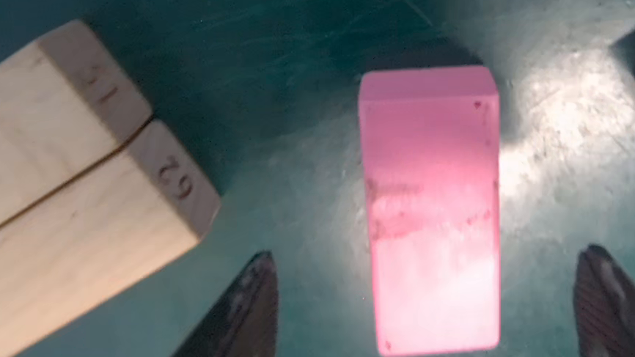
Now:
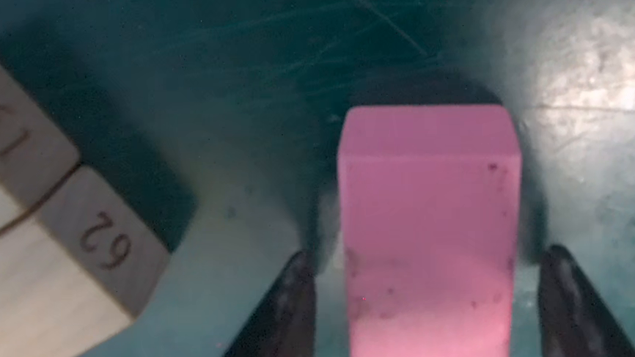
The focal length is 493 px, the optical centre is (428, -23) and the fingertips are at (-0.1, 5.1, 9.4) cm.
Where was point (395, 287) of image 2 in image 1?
[405, 210]
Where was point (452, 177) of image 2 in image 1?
[448, 114]
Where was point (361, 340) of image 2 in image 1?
[380, 258]
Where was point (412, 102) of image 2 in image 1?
[416, 65]
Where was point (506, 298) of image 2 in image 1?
[493, 215]
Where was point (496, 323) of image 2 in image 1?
[487, 237]
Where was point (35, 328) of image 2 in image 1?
[118, 247]
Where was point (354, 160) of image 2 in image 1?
[371, 103]
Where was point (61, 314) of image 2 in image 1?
[141, 235]
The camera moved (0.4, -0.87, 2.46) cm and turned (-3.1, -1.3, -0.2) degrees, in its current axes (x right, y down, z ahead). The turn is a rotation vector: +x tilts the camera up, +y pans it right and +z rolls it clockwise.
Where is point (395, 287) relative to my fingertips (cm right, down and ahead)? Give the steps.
Same point in image 1: (405, 210)
Lens distortion: small
Corrected for the turn = (405, 210) rotated by (3.1, 1.3, 0.2) degrees = (416, 178)
Shift in y = 178 - 287 = -109 px
Pixels from centre = 178 - (-23) = 201 px
Depth = (focal length * move down - pixels from centre * move ahead) / shift = (493 * (-0.87) - 201 * 2.46) / (-109) = (-428.91 - 494.46) / (-109) = -923.37 / (-109) = 8.5 cm
Right of the camera ~ -0.6 cm
Down from the camera ~ 4.9 cm
Offset = (right, down, depth) - fingertips = (-0.6, 4.9, 8.5) - (-0.1, 5.1, 9.4) = (-0.5, -0.2, -0.9) cm
Would the fingertips close on that exact spot? yes
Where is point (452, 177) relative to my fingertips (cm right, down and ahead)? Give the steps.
Same point in image 1: (448, 114)
Lens distortion: small
Corrected for the turn = (448, 114) rotated by (3.1, 1.3, 0.2) degrees = (458, 86)
Shift in y = 86 - 177 = -91 px
Pixels from centre = 86 - (-23) = 109 px
Depth = (focal length * move down - pixels from centre * move ahead) / shift = (493 * (-0.87) - 109 * 2.46) / (-91) = (-428.91 - 268.14) / (-91) = -697.05 / (-91) = 7.7 cm
Right of the camera ~ 0.4 cm
Down from the camera ~ 2.9 cm
Offset = (right, down, depth) - fingertips = (0.4, 2.9, 7.7) - (-0.1, 5.1, 9.4) = (0.5, -2.2, -1.7) cm
Would the fingertips close on that exact spot? no
